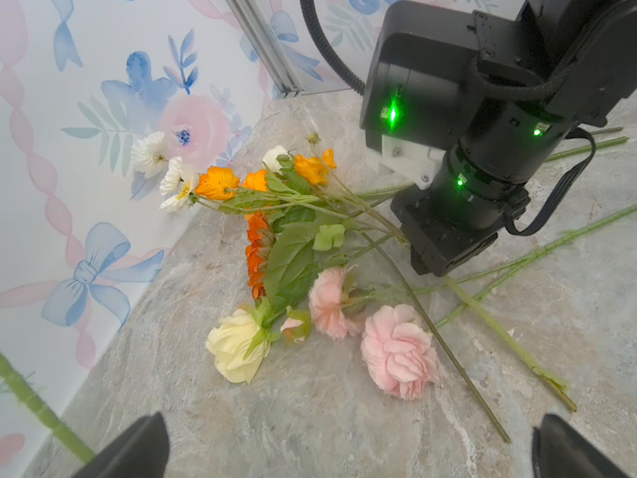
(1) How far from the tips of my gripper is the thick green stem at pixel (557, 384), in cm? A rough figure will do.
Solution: Approx. 28 cm
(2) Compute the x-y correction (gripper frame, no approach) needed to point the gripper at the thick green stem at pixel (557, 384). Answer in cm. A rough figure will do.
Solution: Right by 17 cm / down by 16 cm
